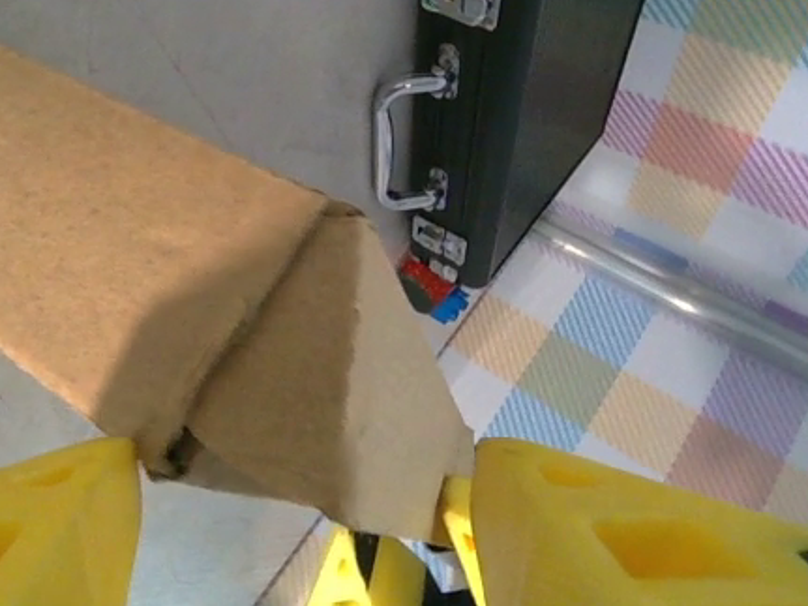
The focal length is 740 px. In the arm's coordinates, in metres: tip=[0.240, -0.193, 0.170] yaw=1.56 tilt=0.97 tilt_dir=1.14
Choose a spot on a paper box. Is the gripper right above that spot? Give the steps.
Paper box: pixel (49, 216)
Spot straight below the gripper: (273, 454)
Offset right in the image ≈ 0.005 m, ignoring height (the point only appears left of the landing spot because of the viewpoint)
Offset up in the image ≈ 0.010 m
Image right, in the arm's axes = (cos(yaw), sin(yaw)) = (cos(1.56), sin(1.56)) = (0.011, 1.000)
Image up, in the arm's axes = (-sin(yaw), cos(yaw)) = (-1.000, 0.011)
Move = offset right · image right + offset up · image up = 0.005 · (0.011, 1.000) + 0.010 · (-1.000, 0.011) = (-0.010, 0.005) m
New position = tip + move = (0.240, -0.193) + (-0.010, 0.005) = (0.230, -0.188) m
Distance to move = √((-0.010)² + 0.005²) = 0.011 m
Lined up (within 0.02 m)? 0.011 < 0.02, so yes
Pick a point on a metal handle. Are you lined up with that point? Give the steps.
Metal handle: pixel (385, 141)
Spot straight below the gripper: (273, 454)
Offset right in the image ≈ 0.247 m
Offset up in the image ≈ -0.184 m, ignoring height (the point only appears above the landing spot because of the viewpoint)
Image right, in the arm's axes = (cos(yaw), sin(yaw)) = (cos(1.56), sin(1.56)) = (0.011, 1.000)
Image up, in the arm's axes = (-sin(yaw), cos(yaw)) = (-1.000, 0.011)
Move = offset right · image right + offset up · image up = 0.247 · (0.011, 1.000) + (-0.184) · (-1.000, 0.011) = (0.187, 0.245) m
New position = tip + move = (0.240, -0.193) + (0.187, 0.245) = (0.427, 0.052) m
Distance to move = √(0.187² + 0.245²) = 0.308 m
Lined up (within 0.02 m)? 0.308 ≥ 0.02, so no
